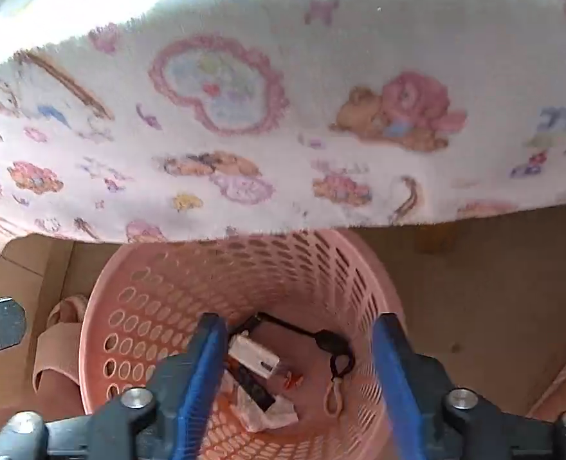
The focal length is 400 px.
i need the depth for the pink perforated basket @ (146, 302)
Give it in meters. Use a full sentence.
The z-distance from the camera to the pink perforated basket @ (146, 302) is 0.340 m.
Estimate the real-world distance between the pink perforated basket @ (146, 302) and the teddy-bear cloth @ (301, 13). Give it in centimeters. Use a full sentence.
The pink perforated basket @ (146, 302) and the teddy-bear cloth @ (301, 13) sit about 31.6 cm from each other.
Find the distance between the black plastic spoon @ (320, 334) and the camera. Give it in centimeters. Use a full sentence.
In camera coordinates, the black plastic spoon @ (320, 334) has a depth of 45.0 cm.
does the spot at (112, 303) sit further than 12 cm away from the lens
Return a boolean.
True
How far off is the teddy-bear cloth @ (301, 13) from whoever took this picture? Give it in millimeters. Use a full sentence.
The teddy-bear cloth @ (301, 13) appears at a camera distance of 73 mm.
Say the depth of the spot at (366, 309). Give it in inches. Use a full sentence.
Looking through the camera, the spot at (366, 309) is about 12.1 in away.
